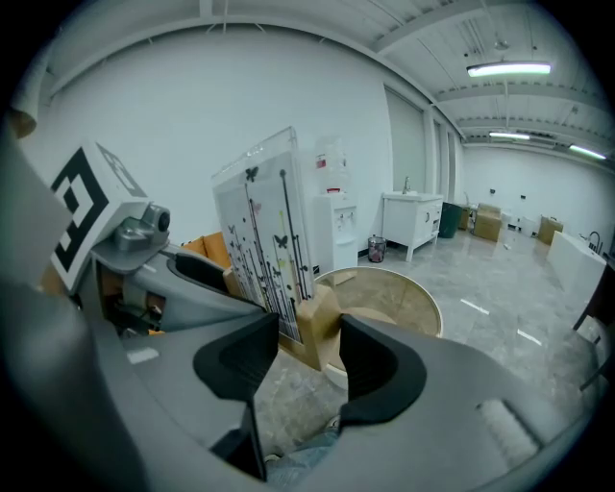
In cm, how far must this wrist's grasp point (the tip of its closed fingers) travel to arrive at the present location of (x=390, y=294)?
80.4

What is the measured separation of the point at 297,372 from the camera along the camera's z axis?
24.97 inches

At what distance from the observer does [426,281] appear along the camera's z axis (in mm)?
1190

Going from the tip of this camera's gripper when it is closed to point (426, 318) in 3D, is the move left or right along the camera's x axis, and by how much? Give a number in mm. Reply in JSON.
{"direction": "right", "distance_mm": 493}

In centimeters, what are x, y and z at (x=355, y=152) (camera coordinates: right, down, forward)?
(49.7, -98.3, 137.4)

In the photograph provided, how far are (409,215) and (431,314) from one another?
1345 millimetres

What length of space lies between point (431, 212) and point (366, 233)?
96.0 centimetres

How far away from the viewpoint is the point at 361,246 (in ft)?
5.819

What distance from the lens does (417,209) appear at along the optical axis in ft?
4.432

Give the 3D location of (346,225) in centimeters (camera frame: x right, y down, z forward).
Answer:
(32.1, -15.5, 121.2)

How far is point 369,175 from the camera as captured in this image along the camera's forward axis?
1538 mm

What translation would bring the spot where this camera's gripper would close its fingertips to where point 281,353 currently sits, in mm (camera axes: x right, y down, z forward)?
(-163, 617, 646)

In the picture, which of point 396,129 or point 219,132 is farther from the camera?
point 396,129

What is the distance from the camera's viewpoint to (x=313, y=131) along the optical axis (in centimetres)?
114.4

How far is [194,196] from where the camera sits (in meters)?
0.916

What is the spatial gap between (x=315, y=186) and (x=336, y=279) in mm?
894

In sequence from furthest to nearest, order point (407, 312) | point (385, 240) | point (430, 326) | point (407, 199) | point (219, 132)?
point (385, 240), point (407, 199), point (219, 132), point (407, 312), point (430, 326)

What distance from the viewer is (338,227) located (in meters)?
1.192

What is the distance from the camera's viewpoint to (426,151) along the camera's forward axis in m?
2.180

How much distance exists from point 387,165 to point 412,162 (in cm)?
99.8

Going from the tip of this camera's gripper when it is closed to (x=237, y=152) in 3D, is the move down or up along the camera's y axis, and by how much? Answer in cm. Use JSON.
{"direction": "up", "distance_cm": 76.8}

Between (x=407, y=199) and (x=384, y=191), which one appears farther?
(x=384, y=191)

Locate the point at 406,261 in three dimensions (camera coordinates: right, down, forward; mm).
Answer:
(1203, 226, 1576)

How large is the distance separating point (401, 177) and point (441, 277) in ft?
5.336

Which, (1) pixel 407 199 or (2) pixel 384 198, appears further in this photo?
(2) pixel 384 198

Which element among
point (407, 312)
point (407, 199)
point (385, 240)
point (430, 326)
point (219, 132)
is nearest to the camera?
point (430, 326)

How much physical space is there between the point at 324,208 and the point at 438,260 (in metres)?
1.622
